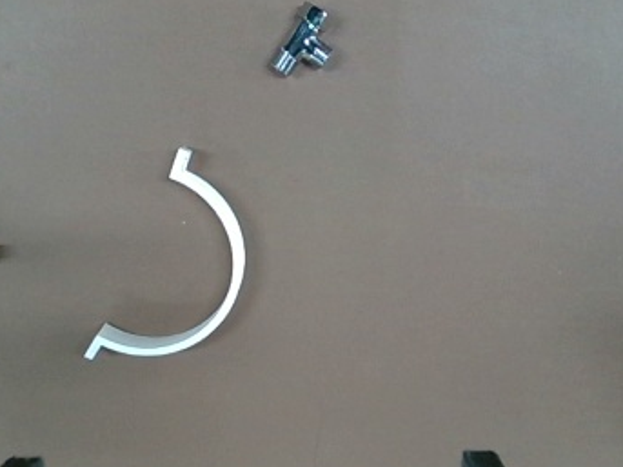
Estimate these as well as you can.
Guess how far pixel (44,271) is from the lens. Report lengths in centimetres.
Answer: about 59.7cm
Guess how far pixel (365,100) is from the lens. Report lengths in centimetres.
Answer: about 57.1cm
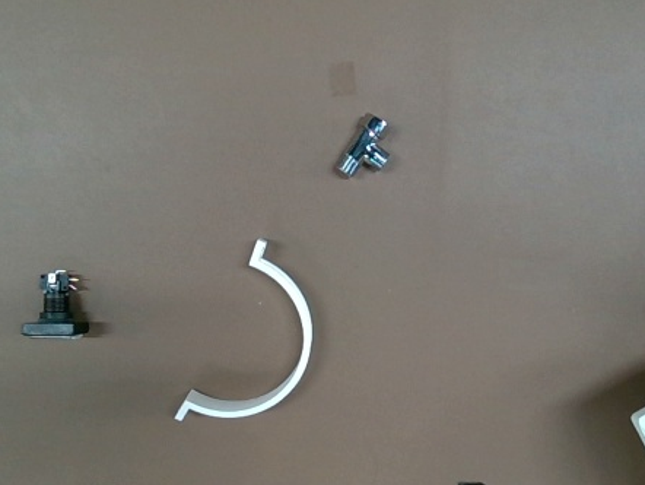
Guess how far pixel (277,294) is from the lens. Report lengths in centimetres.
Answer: about 54.9cm
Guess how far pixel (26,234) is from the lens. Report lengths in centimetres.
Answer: about 54.8cm
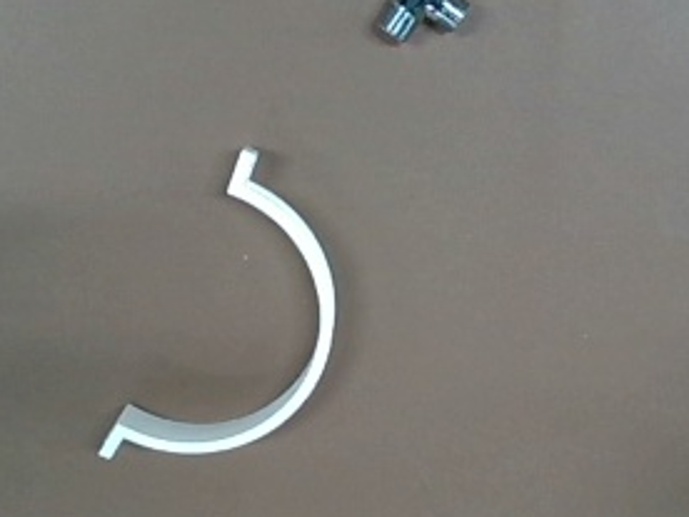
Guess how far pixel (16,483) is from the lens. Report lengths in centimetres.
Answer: about 58.4cm
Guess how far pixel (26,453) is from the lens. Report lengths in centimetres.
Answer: about 58.0cm
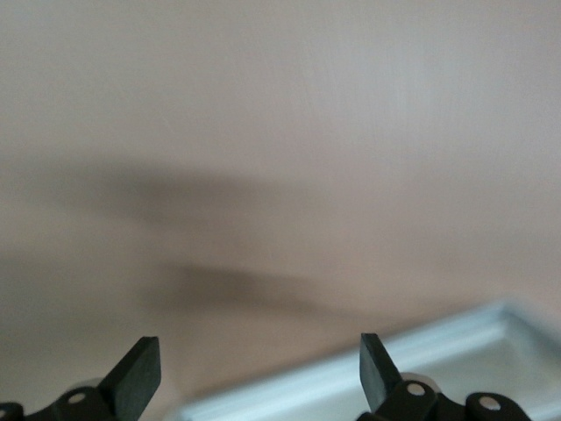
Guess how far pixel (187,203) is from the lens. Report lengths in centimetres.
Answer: about 24.1cm
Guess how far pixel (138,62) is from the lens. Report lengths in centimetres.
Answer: about 21.9cm
